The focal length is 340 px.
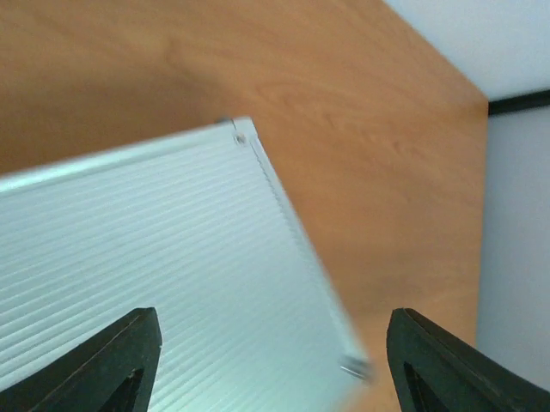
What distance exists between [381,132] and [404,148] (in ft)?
0.20

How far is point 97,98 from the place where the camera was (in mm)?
236

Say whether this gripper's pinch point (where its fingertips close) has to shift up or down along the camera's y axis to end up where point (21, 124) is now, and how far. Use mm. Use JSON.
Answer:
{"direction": "up", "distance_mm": 87}

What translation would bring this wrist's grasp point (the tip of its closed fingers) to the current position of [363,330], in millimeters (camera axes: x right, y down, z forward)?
(120, 126, 343)

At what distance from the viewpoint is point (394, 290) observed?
0.49m

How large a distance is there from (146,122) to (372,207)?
0.31 metres

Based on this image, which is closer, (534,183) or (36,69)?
(36,69)

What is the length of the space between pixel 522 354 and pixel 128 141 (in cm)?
81.3

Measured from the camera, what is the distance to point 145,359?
85 mm

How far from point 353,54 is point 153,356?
429mm

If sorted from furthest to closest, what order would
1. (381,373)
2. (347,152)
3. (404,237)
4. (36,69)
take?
(404,237) → (381,373) → (347,152) → (36,69)

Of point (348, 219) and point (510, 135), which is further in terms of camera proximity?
point (510, 135)

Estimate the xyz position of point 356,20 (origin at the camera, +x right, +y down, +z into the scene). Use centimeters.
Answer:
(10.7, -23.9, 42.3)

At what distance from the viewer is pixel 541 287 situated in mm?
655

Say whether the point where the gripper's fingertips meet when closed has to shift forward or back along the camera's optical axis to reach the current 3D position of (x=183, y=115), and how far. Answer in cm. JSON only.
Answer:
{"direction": "forward", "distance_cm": 18.4}

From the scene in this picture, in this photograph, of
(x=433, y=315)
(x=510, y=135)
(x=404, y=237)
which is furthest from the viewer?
(x=510, y=135)

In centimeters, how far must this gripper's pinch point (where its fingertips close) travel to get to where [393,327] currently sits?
3.3

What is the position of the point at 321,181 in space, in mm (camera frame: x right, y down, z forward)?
(57, -30, 386)

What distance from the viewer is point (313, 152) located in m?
0.38

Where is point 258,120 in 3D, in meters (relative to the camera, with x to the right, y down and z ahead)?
(-0.013, -0.085, 0.328)

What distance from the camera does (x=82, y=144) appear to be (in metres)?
0.23

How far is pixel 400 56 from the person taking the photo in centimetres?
49.2

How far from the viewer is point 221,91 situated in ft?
0.99

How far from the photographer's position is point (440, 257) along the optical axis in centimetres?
58.3

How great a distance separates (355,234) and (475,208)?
40.5 cm

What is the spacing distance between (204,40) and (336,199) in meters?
0.22

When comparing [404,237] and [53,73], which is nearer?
[53,73]
